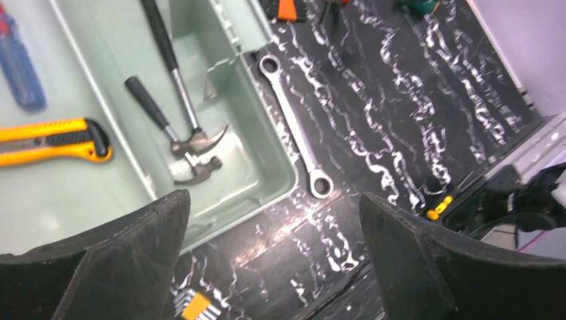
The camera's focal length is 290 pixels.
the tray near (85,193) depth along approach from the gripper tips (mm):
56
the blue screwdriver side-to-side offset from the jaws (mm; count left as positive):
211
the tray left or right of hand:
left
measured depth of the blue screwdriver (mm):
236
